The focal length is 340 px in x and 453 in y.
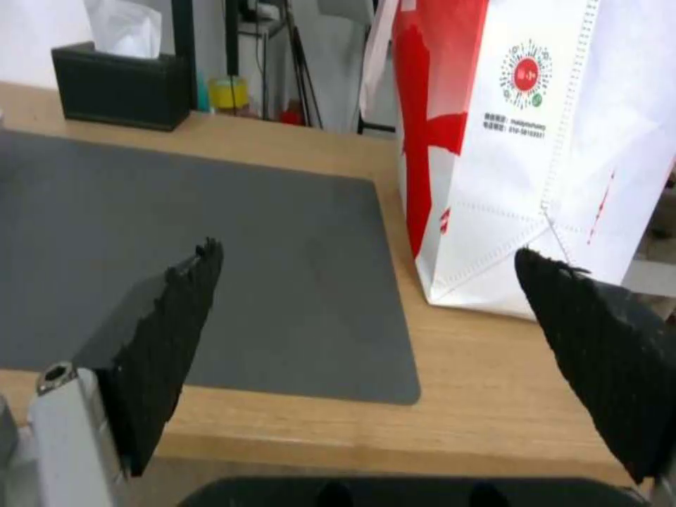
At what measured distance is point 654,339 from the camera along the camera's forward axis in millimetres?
77

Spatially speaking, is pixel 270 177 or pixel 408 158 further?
pixel 270 177

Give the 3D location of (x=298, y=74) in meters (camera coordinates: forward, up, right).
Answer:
(2.504, 0.989, -0.305)

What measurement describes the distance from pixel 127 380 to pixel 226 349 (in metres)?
0.266

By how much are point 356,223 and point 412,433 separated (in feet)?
0.882

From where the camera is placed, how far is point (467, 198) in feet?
1.164

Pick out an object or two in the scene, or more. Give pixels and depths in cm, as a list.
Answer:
- bag [521,140]: 33.2 cm

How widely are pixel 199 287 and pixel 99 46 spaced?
0.757m

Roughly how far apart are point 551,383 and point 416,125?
247 mm

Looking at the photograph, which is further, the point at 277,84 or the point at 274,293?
the point at 277,84

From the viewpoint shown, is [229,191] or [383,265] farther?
[229,191]

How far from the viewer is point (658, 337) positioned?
77mm

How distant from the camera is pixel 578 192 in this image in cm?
34.0

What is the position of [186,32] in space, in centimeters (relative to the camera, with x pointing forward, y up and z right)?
(87.1, 42.7, -39.5)

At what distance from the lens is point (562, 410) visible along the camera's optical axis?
332 millimetres

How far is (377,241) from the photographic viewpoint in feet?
1.608

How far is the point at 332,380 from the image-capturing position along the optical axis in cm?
32.0

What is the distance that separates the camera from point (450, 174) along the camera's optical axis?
35.4 centimetres
